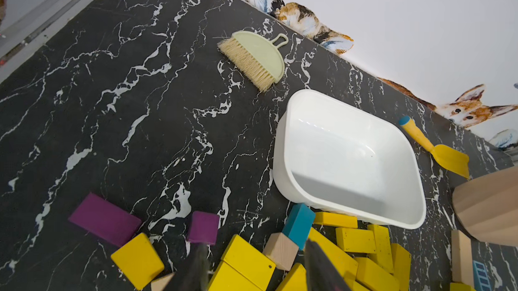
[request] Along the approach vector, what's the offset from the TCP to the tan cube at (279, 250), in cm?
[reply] Ignoring sideways offset, the tan cube at (279, 250) is ahead of the fingertips along the tool axis by 10.3 cm.
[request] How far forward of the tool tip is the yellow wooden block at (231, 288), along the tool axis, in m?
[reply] Projected onto the approach axis, the distance from the fingertips to the yellow wooden block at (231, 288) comes to 0.072 m.
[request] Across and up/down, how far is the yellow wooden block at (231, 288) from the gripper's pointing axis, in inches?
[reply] Aligning the claw with the yellow wooden block at (231, 288) in the end effector's frame takes 1.1 in to the left and 6.2 in down.
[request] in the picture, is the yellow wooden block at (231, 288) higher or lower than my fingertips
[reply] The yellow wooden block at (231, 288) is lower in the picture.
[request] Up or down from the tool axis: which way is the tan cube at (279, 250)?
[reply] To aim directly at the tan cube at (279, 250), the end effector must shift, in its own frame, down.
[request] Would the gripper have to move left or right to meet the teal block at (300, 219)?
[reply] To bring the tool in line with the teal block at (300, 219), nudge it right.
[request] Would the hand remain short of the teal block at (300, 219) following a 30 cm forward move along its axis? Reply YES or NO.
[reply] NO
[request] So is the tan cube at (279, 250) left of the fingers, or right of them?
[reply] Compared with the jaws, the tan cube at (279, 250) is off to the right.
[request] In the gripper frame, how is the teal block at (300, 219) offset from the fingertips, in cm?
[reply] Using the gripper's own axes, the move from the fingertips to the teal block at (300, 219) is 5.7 cm to the right, 13.1 cm down and 13.9 cm forward.
